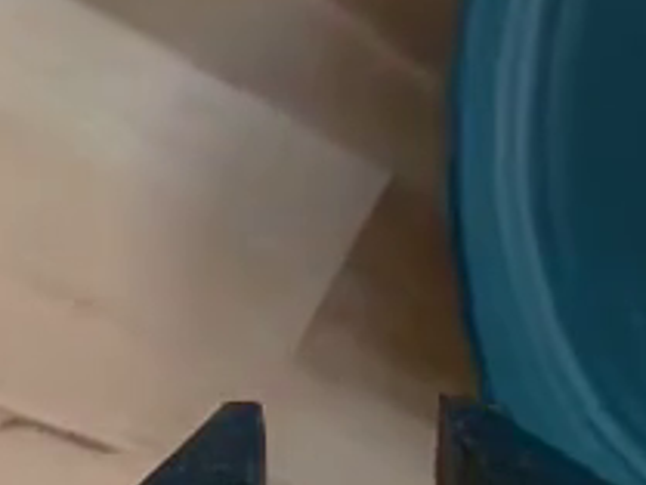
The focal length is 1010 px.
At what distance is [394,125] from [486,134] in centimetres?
1.6

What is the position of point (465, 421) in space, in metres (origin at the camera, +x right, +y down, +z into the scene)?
(0.014, 0.017, 0.098)

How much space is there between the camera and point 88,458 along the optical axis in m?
0.15

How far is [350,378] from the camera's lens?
0.524 feet

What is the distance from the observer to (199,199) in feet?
0.48

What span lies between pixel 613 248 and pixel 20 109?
0.09 meters

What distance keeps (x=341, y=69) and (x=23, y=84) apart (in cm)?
4.6

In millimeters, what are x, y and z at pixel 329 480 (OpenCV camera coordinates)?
(1, 39, 163)

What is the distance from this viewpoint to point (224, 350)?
15.3 cm

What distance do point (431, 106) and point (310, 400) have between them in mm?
49

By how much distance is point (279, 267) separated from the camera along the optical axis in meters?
0.15

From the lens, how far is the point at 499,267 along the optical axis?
14.6 centimetres

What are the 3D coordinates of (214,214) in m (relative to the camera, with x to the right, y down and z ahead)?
(-0.016, -0.004, 0.148)

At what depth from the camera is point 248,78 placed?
0.476ft

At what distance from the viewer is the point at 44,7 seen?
13.5cm

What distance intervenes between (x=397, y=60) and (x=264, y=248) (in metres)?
0.03

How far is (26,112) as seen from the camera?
13.7 centimetres

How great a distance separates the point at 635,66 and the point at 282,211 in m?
0.06
